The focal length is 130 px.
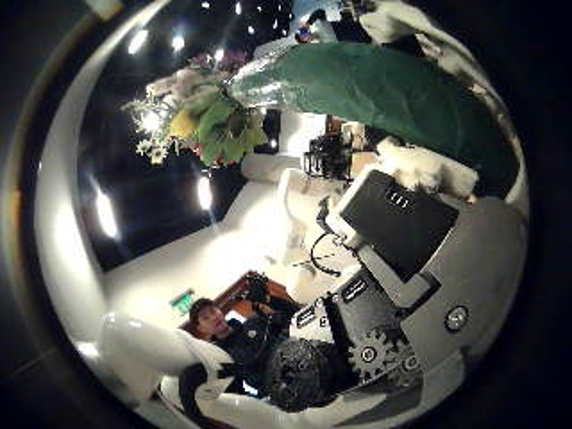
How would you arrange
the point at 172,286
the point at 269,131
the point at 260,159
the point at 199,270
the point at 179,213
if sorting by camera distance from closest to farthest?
the point at 172,286
the point at 199,270
the point at 179,213
the point at 260,159
the point at 269,131

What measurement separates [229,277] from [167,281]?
900mm

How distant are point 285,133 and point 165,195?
371.8cm

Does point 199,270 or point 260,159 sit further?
point 260,159

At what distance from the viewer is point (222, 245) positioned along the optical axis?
2159 mm

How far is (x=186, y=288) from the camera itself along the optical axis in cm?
131.1

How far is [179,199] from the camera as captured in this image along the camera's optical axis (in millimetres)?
2236

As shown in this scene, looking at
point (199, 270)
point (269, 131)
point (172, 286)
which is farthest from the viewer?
point (269, 131)

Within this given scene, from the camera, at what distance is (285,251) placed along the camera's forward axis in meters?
0.412

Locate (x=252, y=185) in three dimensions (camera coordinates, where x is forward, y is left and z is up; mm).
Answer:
(3360, 734, 658)

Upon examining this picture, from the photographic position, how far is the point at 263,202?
9.427ft

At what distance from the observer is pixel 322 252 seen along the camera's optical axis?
6.203 feet

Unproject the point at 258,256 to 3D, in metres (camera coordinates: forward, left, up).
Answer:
(2.004, 0.362, -0.696)

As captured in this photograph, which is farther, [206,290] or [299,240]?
[206,290]

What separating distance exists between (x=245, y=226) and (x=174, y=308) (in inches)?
72.67

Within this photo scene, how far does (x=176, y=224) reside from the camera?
223.8 cm

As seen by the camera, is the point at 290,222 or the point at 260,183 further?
the point at 260,183

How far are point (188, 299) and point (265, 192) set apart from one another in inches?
97.33

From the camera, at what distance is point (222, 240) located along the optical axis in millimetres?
2286

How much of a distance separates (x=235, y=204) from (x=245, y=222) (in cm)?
67.7

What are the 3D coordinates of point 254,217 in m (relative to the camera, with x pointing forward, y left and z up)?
(2.710, 0.550, -0.124)

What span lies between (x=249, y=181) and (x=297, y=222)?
3327mm

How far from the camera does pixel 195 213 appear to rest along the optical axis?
2.607 metres
